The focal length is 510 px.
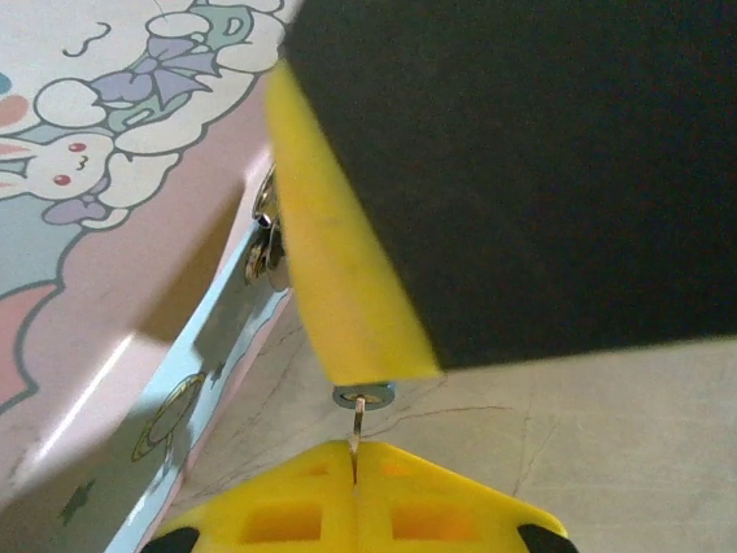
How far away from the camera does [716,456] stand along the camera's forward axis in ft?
0.471

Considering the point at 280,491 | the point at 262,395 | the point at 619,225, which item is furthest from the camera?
the point at 262,395

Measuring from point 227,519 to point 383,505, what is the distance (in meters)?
0.021

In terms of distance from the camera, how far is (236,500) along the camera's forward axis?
7.0 cm

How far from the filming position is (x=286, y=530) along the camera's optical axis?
0.073 metres

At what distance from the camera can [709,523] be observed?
13.3 cm

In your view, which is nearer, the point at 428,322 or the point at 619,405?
the point at 428,322

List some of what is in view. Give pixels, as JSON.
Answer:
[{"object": "thin metallic key", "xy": [357, 434]}]

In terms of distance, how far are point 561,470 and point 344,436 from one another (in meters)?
0.058

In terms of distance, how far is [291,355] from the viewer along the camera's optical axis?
0.460ft

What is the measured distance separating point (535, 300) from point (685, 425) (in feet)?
0.474

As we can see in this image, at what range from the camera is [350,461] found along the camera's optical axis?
3.20 inches

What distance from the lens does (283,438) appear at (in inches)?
5.04

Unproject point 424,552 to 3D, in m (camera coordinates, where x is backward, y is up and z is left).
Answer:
(-0.059, -0.032, -0.007)

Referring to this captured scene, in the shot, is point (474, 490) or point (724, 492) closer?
point (474, 490)

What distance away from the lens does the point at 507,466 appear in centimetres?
13.3

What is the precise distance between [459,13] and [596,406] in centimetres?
13.6

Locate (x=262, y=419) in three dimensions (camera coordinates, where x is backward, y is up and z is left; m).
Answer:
(-0.130, -0.037, 0.027)
